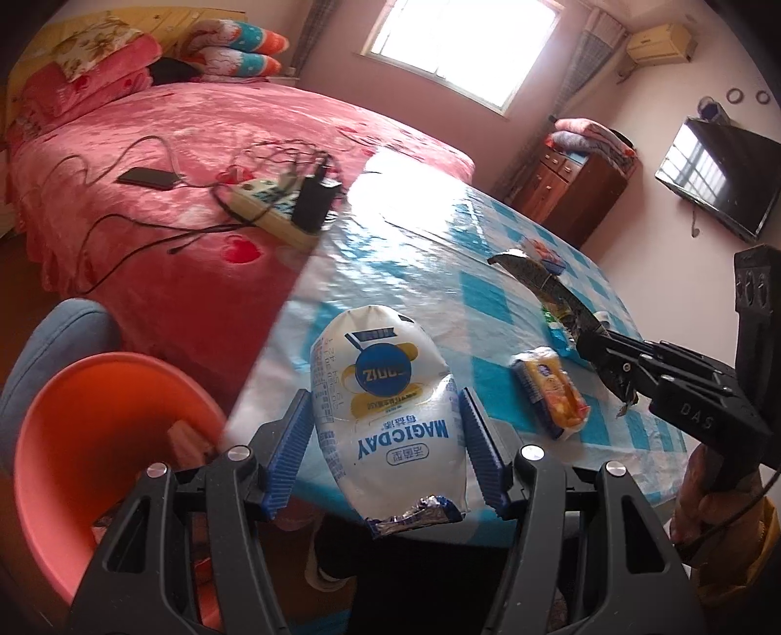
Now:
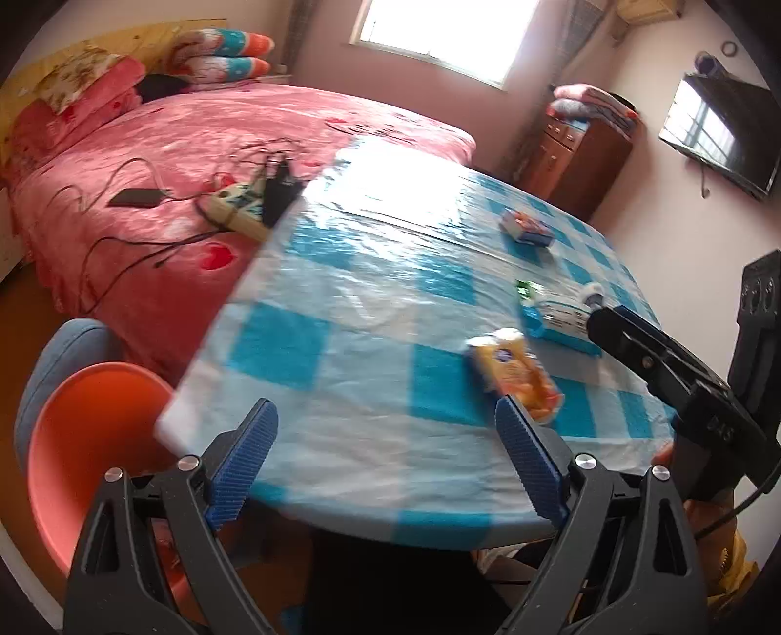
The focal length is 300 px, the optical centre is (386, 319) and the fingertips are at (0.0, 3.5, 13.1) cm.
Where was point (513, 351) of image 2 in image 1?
[551, 367]
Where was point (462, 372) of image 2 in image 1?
[511, 384]
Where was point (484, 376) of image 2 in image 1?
[532, 388]
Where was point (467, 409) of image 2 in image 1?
[520, 417]
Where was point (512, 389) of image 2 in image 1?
[555, 400]
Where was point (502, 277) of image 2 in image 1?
[529, 300]
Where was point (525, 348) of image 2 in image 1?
[559, 365]
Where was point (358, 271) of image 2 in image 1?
[412, 282]
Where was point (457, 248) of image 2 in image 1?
[489, 270]
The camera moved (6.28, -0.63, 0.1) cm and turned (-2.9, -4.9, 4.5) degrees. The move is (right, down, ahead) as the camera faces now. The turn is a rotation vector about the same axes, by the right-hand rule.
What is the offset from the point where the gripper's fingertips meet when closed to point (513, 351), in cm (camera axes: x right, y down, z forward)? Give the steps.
Match in image 1: (551, 367)
Lens distortion: too large to triangulate
Depth by eye ≈ 20.8 cm
Right of the camera ≈ 9.5 cm
Down from the camera ≈ 2.4 cm
From the fingertips = (right, down, depth) - fingertips = (9.5, 2.4, 20.8) - (0.0, 3.5, 13.1) = (9.5, -1.1, 7.7) cm
If I closed now, would that point be between the fingertips? no
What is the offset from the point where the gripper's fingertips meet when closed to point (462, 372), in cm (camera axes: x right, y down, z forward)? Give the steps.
Match in image 1: (511, 384)
Lens distortion: too large to triangulate
Depth by eye ≈ 20.1 cm
Right of the camera ≈ 5.3 cm
Down from the camera ≈ 3.7 cm
From the fingertips = (right, down, depth) - fingertips = (5.3, 3.7, 20.1) - (0.0, 3.5, 13.1) = (5.3, 0.2, 7.0) cm
If I closed now, would that point be between the fingertips? no
